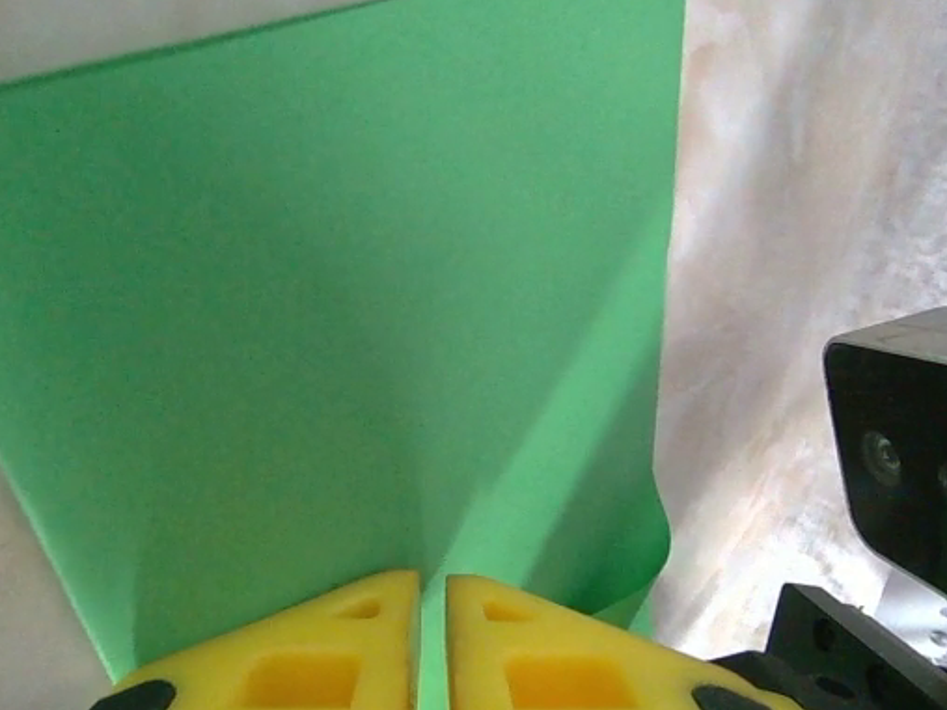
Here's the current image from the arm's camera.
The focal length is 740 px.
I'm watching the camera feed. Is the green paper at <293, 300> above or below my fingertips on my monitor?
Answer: The green paper at <293, 300> appears above the fingertips in the picture.
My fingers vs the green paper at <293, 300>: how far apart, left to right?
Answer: Approximately 0.5 in left.
